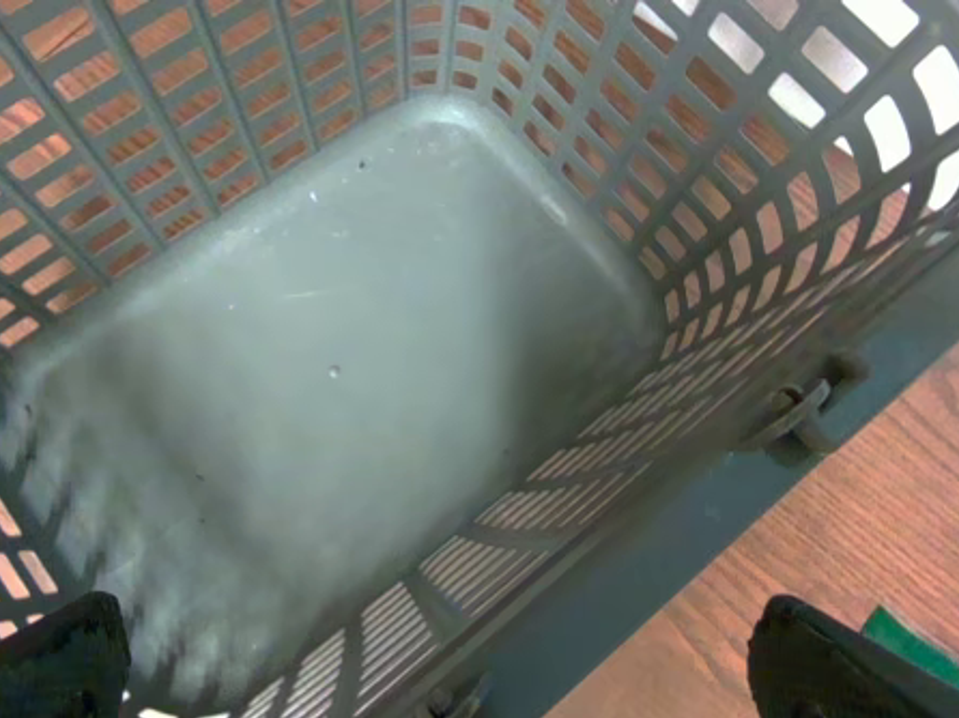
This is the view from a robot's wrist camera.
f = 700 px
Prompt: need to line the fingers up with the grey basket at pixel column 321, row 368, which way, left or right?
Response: Left.

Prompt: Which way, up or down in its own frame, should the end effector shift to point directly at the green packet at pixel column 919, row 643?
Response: Down.

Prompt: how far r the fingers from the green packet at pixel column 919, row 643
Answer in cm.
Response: 43.4 centimeters.

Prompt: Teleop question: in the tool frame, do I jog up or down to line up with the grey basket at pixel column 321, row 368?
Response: Down.

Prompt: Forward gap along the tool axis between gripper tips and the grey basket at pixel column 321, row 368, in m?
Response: 0.294 meters.

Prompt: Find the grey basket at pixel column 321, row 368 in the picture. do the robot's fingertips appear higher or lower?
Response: Lower.

